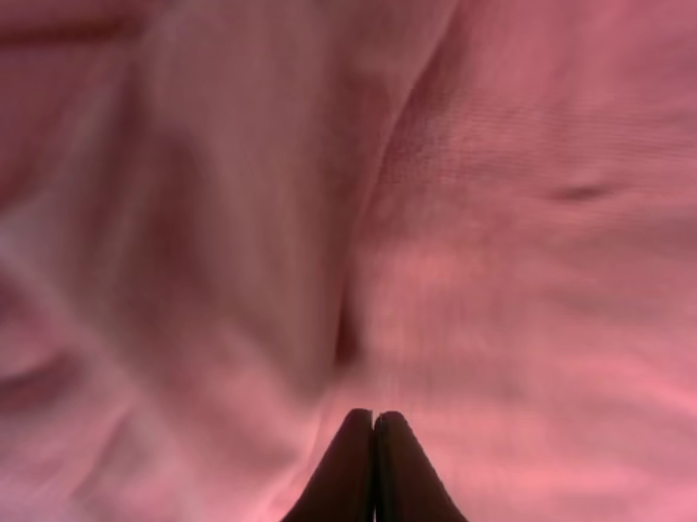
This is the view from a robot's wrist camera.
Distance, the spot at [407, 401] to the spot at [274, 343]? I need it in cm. About 4.1 cm
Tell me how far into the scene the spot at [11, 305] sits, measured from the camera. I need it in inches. About 5.3 in
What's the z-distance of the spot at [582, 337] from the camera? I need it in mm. About 121 mm
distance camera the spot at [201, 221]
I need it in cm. About 11.8 cm
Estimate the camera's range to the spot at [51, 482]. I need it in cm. About 15.9 cm
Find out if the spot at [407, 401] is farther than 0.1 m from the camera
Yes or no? Yes
